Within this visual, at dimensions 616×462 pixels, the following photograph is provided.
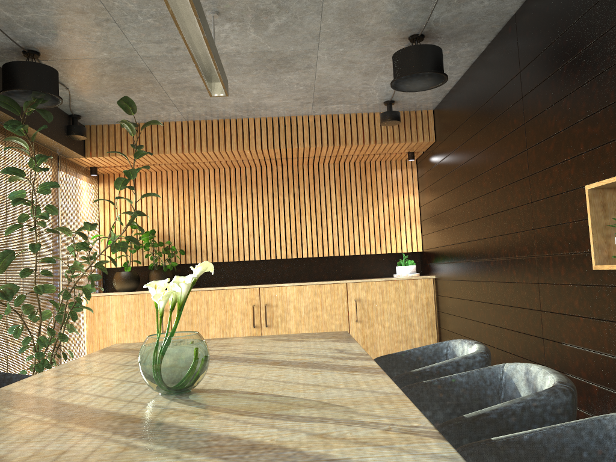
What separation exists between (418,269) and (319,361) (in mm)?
5735

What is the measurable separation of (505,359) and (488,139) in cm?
213

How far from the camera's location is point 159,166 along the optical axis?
779 centimetres

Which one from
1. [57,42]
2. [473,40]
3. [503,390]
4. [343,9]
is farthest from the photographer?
[473,40]

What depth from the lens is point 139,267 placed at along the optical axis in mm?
8216

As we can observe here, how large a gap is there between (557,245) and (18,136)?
546 centimetres

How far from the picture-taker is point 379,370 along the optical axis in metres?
2.47

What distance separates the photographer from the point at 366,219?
8153 mm

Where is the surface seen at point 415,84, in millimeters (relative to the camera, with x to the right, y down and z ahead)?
(970, -1315, 4791)

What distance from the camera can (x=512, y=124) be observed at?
4.67m

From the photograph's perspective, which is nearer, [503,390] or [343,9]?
[503,390]

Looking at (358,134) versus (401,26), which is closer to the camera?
(401,26)

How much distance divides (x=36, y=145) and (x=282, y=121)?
299 centimetres

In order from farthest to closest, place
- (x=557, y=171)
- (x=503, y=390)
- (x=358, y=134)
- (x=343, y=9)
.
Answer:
(x=358, y=134), (x=343, y=9), (x=557, y=171), (x=503, y=390)

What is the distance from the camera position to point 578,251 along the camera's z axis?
3.68 m

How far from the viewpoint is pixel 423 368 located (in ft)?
9.34

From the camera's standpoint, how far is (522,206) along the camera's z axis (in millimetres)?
4540

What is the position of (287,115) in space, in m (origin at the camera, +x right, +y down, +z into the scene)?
(-0.27, -1.53, 7.05)

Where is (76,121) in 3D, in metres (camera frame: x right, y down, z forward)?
(-2.86, -1.35, 6.59)

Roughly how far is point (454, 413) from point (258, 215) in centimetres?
590

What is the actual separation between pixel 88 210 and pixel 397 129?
4.52 metres

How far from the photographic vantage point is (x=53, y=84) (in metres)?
4.72

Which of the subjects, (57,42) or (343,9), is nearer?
(343,9)
